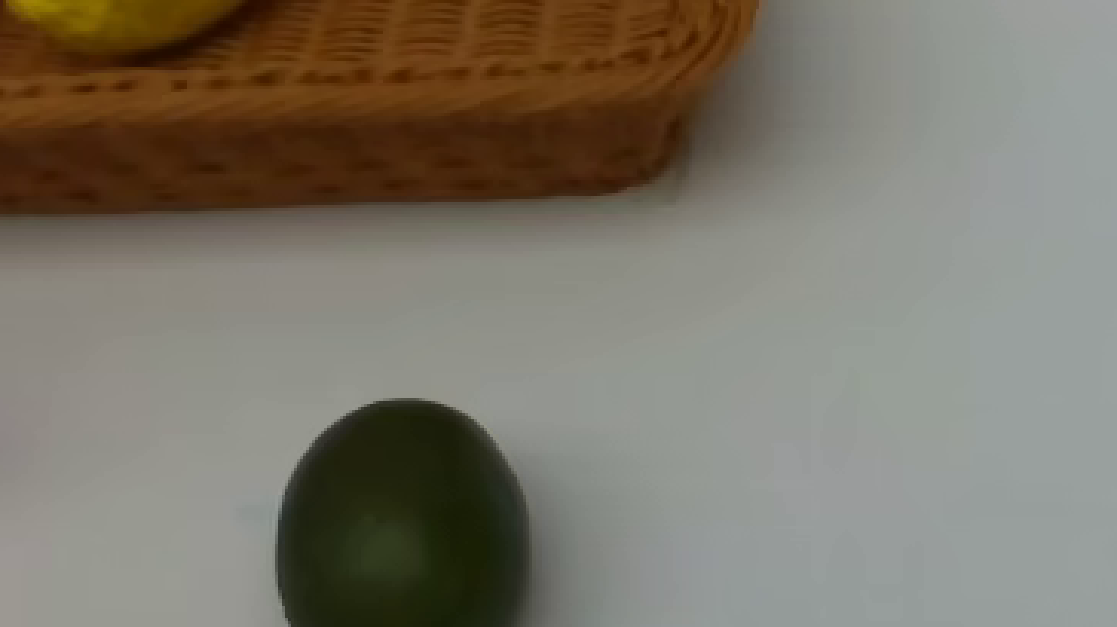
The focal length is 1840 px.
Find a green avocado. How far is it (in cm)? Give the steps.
Position in the image: (402, 542)
Opposite edges: (276, 549), (530, 549)
Apparent size = 530 − 276 = 254 px
True size ≈ 5.7 cm
Depth = focal length × true size / apparent size = 1840 × 5.7 / 254 = 41.3 cm
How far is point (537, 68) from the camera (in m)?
0.496
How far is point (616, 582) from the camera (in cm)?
45.5
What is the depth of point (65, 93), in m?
0.496
